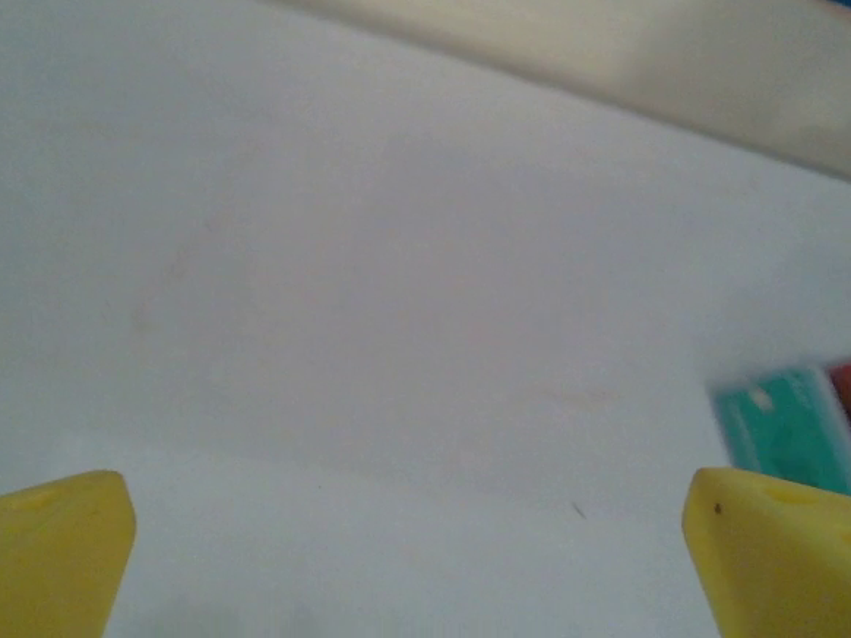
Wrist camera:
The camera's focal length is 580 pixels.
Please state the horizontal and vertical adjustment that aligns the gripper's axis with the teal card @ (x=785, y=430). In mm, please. right: 227 and down: 152
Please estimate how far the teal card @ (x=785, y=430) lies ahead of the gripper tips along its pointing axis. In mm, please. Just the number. 200
